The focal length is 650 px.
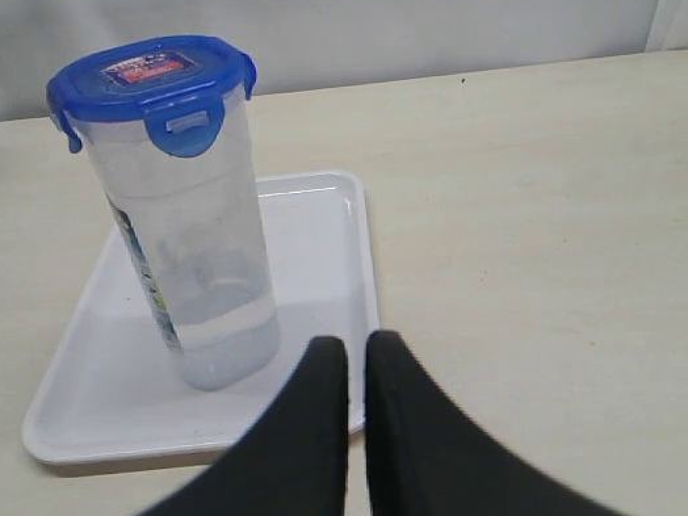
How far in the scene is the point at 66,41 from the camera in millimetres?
696

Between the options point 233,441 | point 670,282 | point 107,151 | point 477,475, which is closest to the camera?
point 477,475

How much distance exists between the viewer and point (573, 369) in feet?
1.201

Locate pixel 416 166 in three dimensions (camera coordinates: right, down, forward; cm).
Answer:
(6.4, -8.1, 56.4)

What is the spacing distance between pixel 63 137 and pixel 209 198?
466 millimetres

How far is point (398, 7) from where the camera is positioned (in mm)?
678

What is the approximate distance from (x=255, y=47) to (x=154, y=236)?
46.2 centimetres

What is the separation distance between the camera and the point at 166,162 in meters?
0.272

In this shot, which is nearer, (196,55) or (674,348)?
(196,55)

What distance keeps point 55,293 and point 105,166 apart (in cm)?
23.0

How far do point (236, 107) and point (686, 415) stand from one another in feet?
0.880

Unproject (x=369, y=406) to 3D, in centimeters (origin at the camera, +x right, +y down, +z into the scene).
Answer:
(0.4, 2.4, 10.5)

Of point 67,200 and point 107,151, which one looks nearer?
point 107,151

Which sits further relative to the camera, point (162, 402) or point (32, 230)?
point (32, 230)

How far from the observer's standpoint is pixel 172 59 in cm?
28.6

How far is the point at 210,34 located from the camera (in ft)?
2.275

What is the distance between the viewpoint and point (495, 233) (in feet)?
1.556

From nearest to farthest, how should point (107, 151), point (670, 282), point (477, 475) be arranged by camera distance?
point (477, 475) → point (107, 151) → point (670, 282)

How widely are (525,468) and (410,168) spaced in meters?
0.500

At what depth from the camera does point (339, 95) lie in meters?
0.710

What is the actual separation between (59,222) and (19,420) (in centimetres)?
21.8

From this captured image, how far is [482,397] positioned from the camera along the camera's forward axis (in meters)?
0.356

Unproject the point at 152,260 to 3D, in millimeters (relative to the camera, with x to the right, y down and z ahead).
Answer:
(-92, 1, 310)
